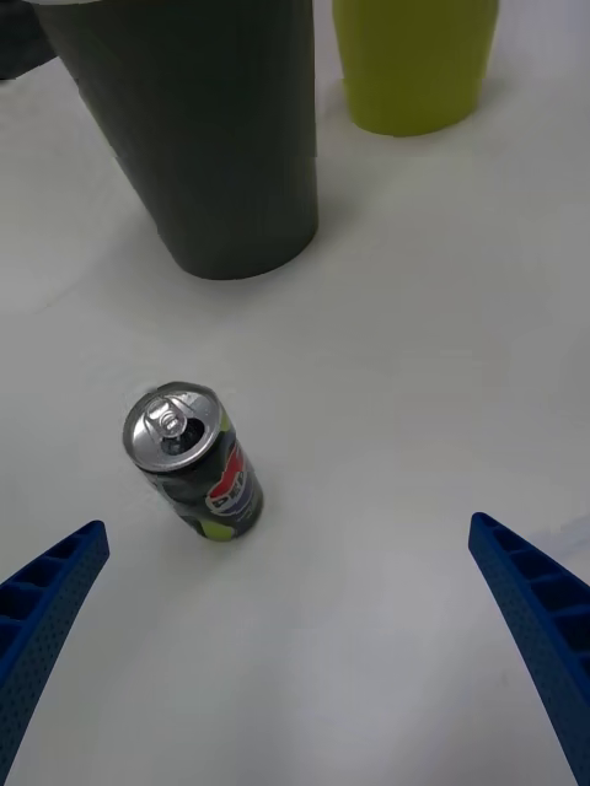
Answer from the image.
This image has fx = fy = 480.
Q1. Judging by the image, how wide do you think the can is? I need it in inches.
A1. 2 inches

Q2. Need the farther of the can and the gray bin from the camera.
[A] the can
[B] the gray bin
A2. B

